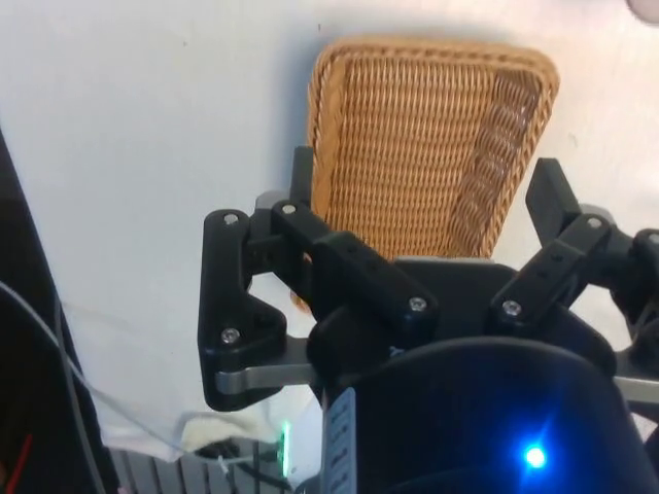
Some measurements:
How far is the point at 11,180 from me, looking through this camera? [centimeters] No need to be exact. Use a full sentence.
The z-distance from the camera to the point at 11,180 is 63 cm.
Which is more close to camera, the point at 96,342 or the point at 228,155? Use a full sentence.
The nearer to the camera, of the point at 96,342 and the point at 228,155, is the point at 228,155.
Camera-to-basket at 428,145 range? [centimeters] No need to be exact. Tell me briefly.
The scene depth at the basket at 428,145 is 58 cm.
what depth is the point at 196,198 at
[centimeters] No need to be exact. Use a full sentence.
The camera sees the point at 196,198 at a depth of 63 cm.
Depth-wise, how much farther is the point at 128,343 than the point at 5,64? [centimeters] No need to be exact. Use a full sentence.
With the point at 5,64 set to zero depth, the point at 128,343 sits at 25 cm.
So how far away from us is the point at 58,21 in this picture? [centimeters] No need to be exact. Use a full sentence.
Seen from the camera, the point at 58,21 lies at a depth of 51 cm.
